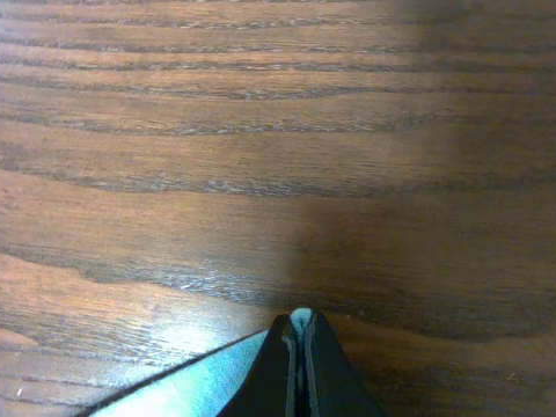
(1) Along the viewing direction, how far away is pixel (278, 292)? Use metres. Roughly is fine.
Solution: 0.10 m
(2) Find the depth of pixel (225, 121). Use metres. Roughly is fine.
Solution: 0.11 m
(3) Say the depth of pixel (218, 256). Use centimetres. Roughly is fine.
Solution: 10 cm
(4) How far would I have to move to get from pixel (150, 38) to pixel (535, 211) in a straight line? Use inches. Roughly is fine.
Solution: 5 in
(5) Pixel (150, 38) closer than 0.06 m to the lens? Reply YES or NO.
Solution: NO
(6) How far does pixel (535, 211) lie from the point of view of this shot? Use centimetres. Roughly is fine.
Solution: 9 cm
